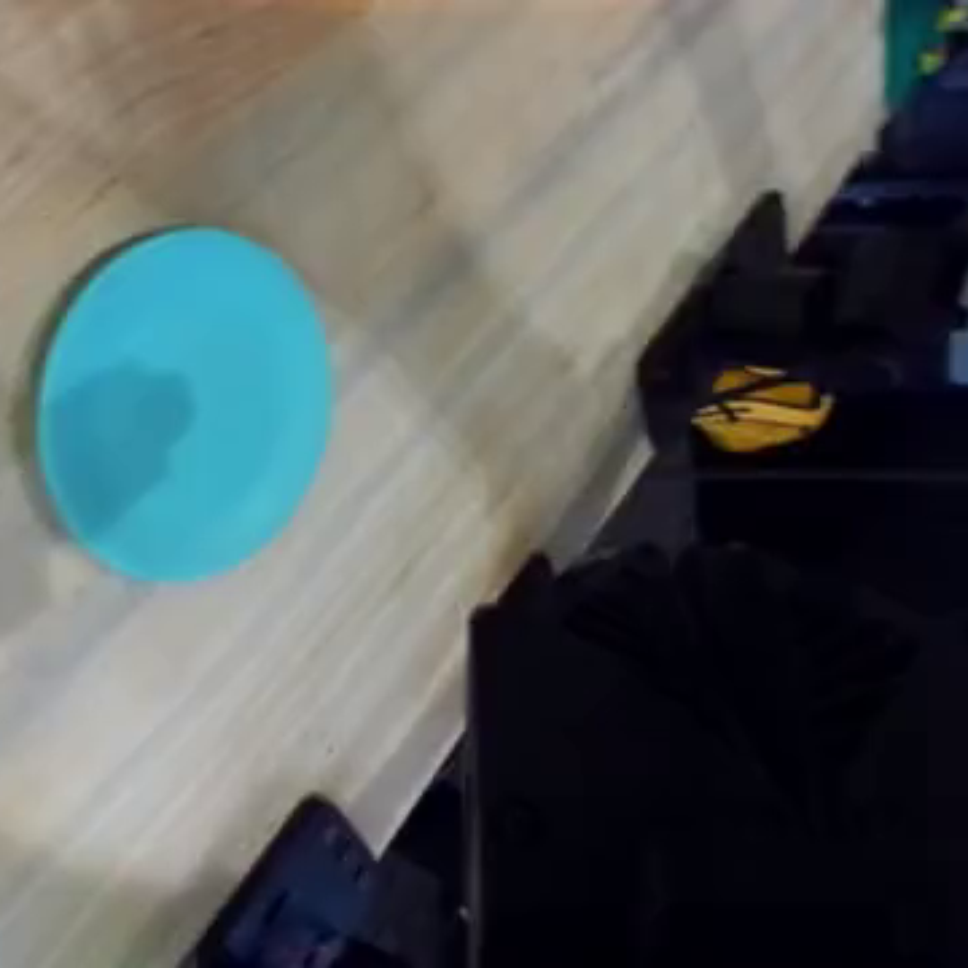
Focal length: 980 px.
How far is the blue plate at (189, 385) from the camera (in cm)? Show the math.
Real size ≈ 11.5 cm
Edges: (185, 229), (185, 579)
Size in pixels = 579 - 229 = 350 px
Distance = focal length * real size / size in pixels = 980 * 11.5 / 350 = 32.2 cm
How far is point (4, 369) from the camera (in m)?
0.278
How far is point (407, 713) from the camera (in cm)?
46.0
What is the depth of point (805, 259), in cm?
71.1
